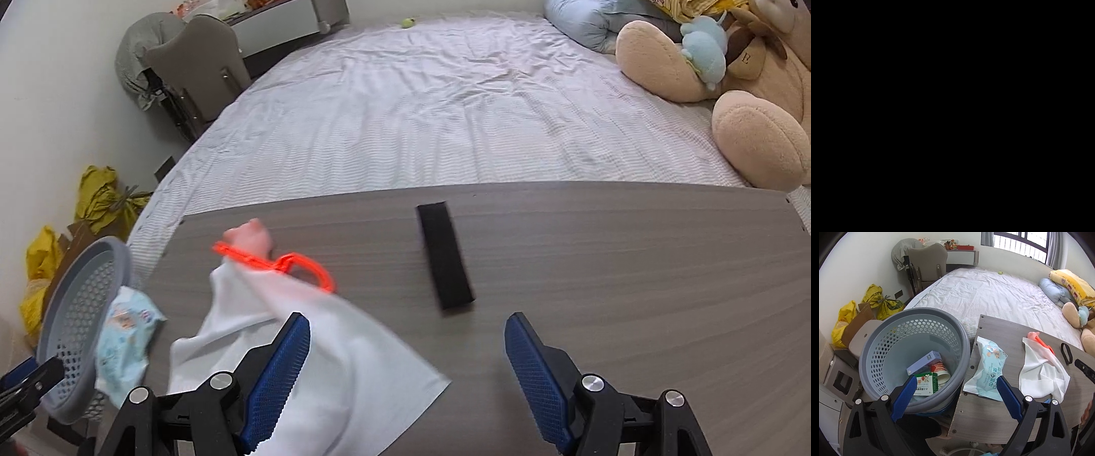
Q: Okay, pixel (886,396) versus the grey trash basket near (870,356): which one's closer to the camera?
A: The nearer one is pixel (886,396).
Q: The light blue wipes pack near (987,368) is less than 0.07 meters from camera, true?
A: No.
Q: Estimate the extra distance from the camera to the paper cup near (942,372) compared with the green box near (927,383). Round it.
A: Around 0.05 meters, I think.
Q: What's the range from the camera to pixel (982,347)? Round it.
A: The camera is 0.19 meters from pixel (982,347).
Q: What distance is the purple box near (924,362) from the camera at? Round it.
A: I'd estimate 0.37 meters.
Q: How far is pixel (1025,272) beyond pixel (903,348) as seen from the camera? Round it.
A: That's about 0.72 meters.
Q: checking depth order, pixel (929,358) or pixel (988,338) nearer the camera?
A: It looks like pixel (988,338) is nearer.
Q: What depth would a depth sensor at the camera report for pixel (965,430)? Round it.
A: Somewhere near 0.13 meters.
